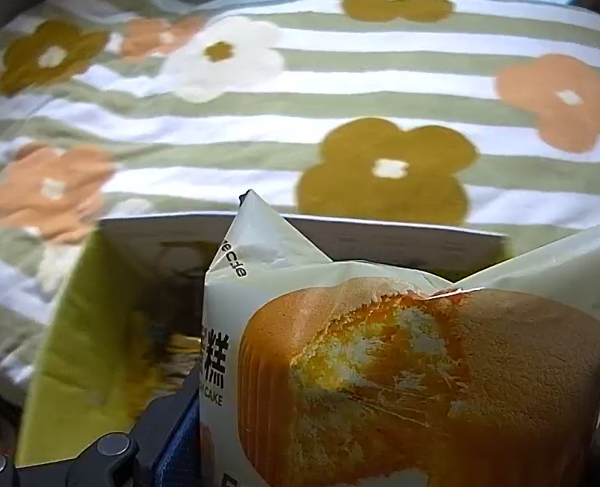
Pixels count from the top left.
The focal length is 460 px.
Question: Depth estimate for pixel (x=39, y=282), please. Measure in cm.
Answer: Around 69.3 centimeters.

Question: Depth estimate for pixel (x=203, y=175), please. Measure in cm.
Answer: Around 81.3 centimeters.

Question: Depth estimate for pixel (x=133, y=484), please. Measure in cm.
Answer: Around 7.3 centimeters.

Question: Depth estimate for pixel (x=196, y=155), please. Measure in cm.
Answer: Around 84.7 centimeters.

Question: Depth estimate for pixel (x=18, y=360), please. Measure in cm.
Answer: Around 64.7 centimeters.

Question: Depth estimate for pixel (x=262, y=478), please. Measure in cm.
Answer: Around 8.1 centimeters.

